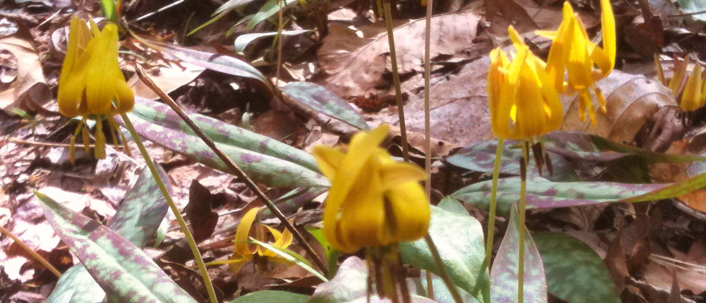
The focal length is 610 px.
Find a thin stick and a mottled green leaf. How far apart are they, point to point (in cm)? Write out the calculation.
Thin stick: at (231, 165), depth ≈ 27.4 cm
Mottled green leaf: at (550, 193), depth ≈ 27.8 cm
Offset in the image plane ≈ 14.4 cm
Depth offset = 27.8 - 27.4 = 0.4 cm
Distance = √(offset in the image plane² + depth offset²) = √(14.4² + 0.4²) = 14.4 cm
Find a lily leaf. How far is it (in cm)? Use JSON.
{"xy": [230, 142], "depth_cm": 31.8}
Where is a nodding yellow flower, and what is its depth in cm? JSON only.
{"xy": [93, 81], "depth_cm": 23.2}
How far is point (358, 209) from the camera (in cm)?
17.6
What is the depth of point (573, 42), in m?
0.238
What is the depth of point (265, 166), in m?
0.300
